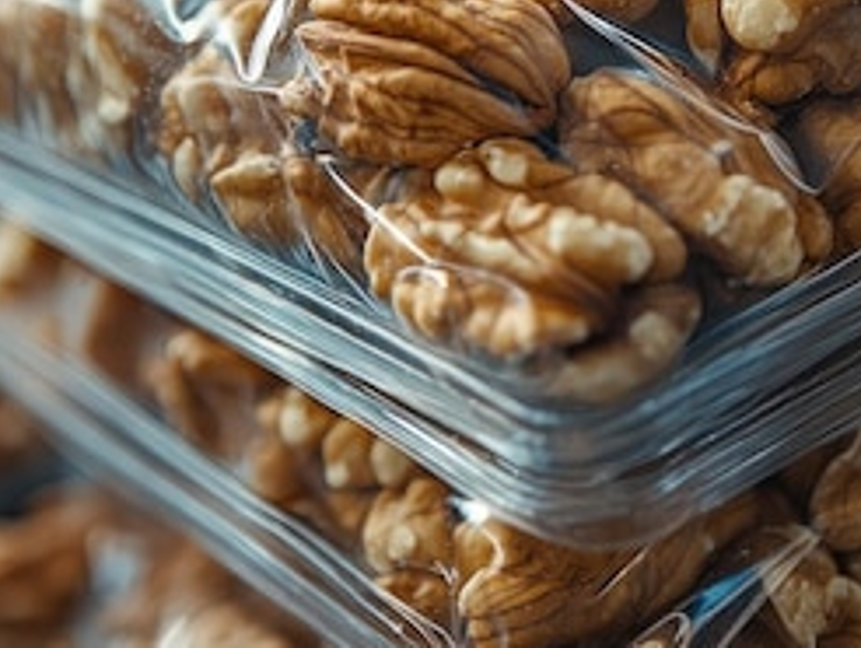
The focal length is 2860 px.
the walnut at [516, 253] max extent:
1.3 inches
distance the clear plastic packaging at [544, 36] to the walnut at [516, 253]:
1.1 inches
